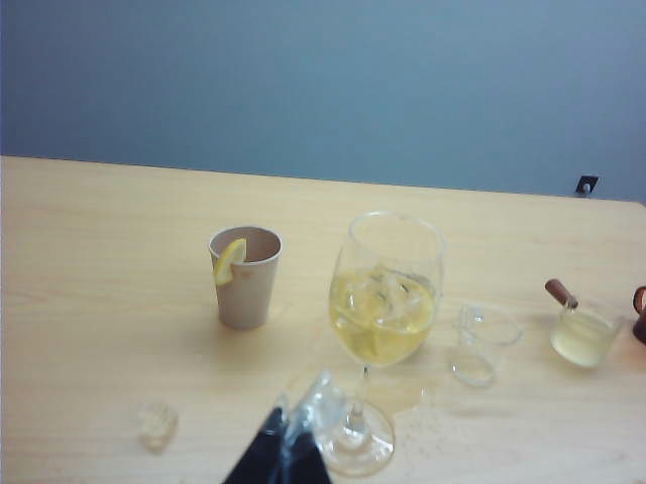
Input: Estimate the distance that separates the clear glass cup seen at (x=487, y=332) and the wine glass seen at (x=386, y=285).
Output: That's roughly 11.3 in.
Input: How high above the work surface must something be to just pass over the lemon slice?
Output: It reaches 4.5 in.
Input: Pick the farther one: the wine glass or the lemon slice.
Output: The lemon slice lies farther out.
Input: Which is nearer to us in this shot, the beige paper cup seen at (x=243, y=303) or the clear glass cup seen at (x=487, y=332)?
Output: The beige paper cup is in front.
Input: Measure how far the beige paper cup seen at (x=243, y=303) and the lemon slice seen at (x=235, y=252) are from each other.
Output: They're about 2.5 in apart.
